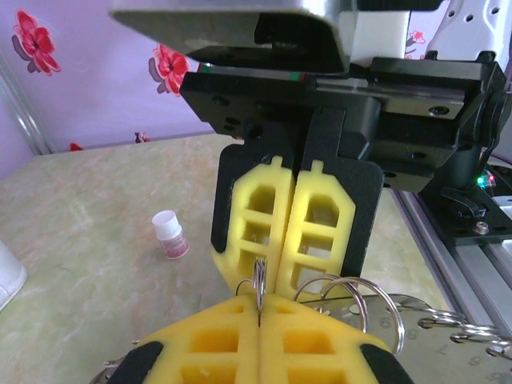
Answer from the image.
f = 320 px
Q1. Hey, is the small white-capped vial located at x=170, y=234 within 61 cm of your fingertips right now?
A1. yes

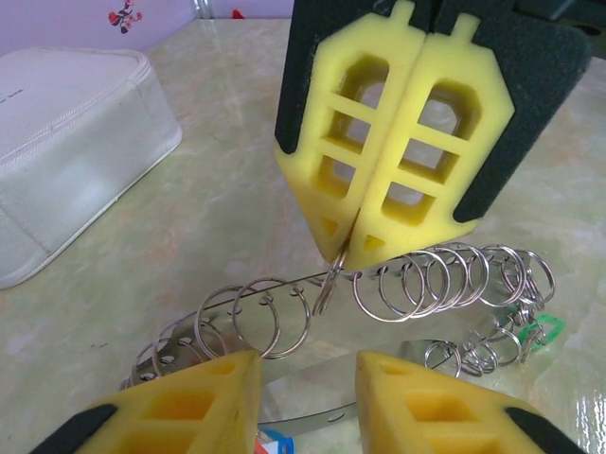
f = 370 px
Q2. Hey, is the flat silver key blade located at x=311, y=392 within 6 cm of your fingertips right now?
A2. no

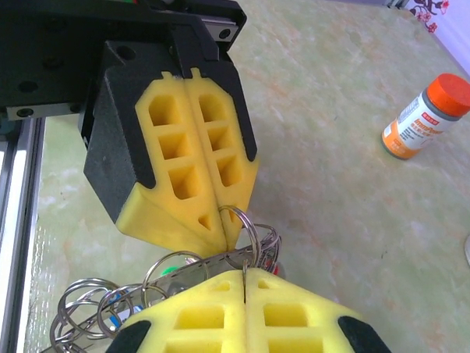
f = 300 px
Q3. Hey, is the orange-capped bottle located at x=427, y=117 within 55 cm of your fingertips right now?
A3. yes

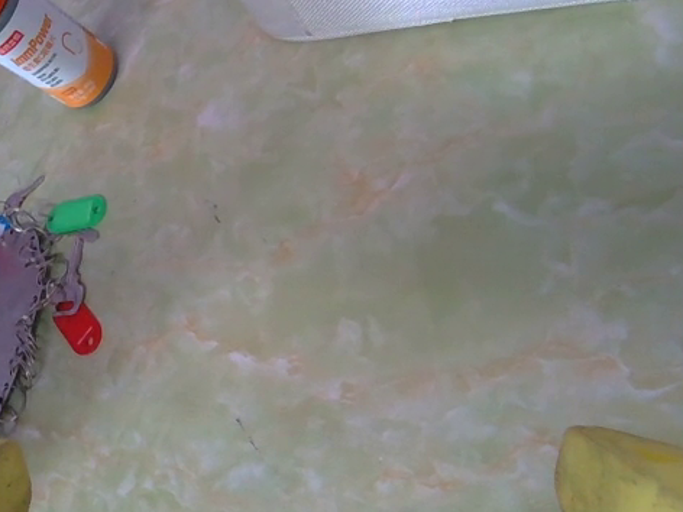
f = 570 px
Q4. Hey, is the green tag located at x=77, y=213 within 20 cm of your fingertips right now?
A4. no

